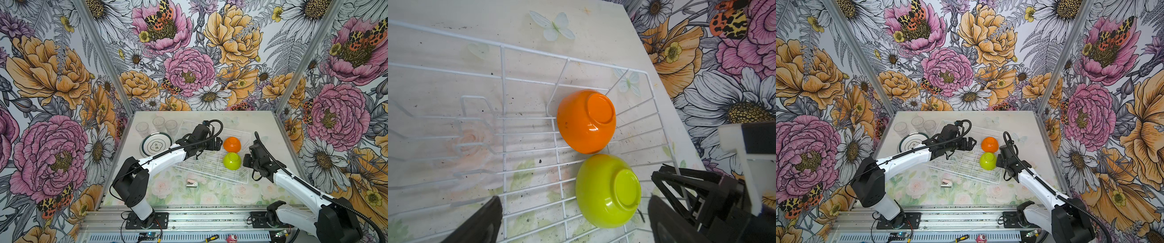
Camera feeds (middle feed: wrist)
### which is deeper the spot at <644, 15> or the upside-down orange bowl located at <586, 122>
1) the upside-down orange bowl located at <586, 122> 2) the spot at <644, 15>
2

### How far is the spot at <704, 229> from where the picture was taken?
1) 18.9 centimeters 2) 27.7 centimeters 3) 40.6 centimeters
1

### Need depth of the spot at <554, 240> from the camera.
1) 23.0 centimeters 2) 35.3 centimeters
1

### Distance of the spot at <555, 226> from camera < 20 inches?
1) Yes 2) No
1

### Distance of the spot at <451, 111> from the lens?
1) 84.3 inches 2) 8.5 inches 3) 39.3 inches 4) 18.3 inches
2

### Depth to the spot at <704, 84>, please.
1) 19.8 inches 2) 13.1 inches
1

